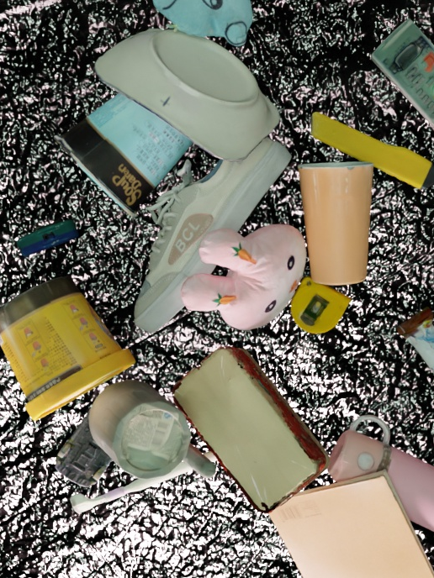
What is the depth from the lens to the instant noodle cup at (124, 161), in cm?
77.9
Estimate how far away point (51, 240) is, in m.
0.800
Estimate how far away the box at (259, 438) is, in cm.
81.0
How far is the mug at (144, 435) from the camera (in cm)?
80.5
